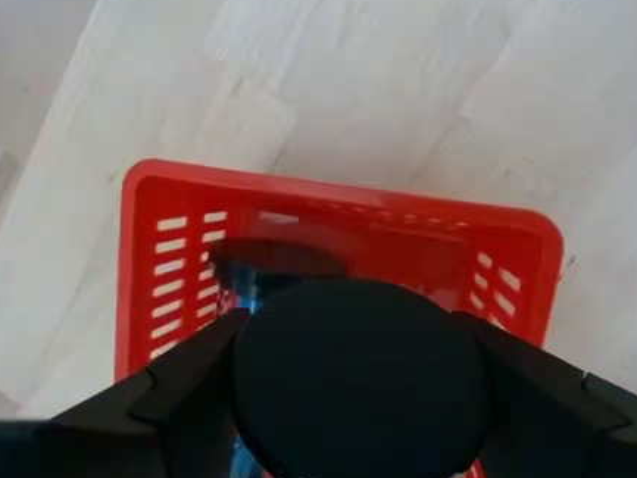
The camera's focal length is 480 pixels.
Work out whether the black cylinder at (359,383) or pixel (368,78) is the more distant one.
Pixel (368,78), it's more distant.

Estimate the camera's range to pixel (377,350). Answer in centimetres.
Close to 8.7 centimetres.

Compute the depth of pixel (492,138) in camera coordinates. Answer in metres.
Somewhere near 0.164 metres.

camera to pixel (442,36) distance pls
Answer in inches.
Roughly 6.4 inches.

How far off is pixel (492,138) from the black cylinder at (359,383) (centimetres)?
roughly 11.4 centimetres

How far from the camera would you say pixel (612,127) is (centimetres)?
15.7 centimetres or so.

